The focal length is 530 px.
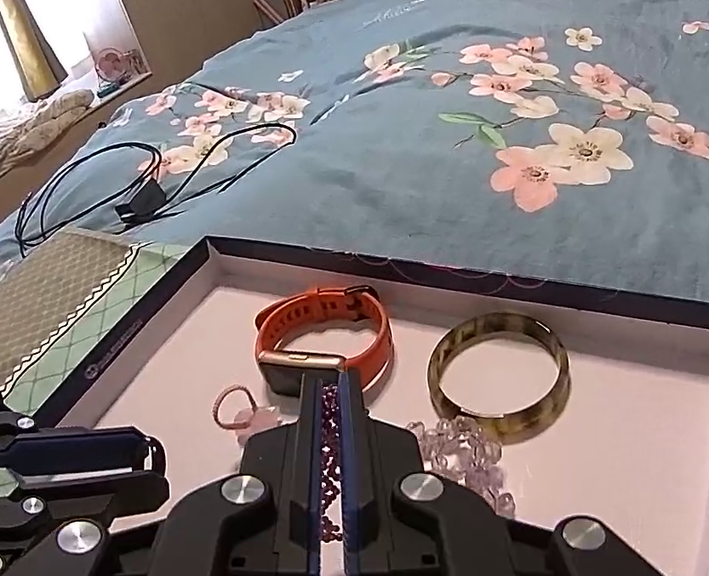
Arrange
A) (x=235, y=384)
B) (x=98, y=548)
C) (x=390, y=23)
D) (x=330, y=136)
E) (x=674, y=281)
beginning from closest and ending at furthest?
(x=98, y=548)
(x=235, y=384)
(x=674, y=281)
(x=330, y=136)
(x=390, y=23)

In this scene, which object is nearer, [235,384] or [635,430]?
[635,430]

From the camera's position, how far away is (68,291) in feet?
1.237

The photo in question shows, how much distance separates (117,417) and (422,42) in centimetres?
71.7

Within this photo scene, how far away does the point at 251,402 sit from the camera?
9.11 inches

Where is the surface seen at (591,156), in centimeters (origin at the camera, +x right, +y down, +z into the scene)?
(22.4, -12.0, 44.6)

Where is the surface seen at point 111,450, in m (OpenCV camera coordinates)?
(-0.088, 0.061, 0.171)

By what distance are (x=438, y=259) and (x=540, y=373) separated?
21.3 cm

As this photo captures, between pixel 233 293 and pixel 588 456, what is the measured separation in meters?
0.223

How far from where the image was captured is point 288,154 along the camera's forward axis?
1.888ft

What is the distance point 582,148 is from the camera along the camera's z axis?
45.7cm

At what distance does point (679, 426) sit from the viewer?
178mm

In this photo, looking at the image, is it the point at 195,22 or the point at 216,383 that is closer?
the point at 216,383

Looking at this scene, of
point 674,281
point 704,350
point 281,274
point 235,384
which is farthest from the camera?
point 674,281

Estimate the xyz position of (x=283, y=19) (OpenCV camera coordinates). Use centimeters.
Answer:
(-38.5, -149.1, 261.5)

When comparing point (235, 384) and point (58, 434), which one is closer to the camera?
point (58, 434)

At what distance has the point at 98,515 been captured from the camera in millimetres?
144

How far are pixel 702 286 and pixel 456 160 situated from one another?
246mm

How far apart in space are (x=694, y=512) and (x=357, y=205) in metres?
0.384

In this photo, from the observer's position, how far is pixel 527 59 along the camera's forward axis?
2.050ft

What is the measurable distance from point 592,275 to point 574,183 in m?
0.102

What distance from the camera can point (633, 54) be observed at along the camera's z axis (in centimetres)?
64.3

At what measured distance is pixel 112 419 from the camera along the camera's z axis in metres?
0.260
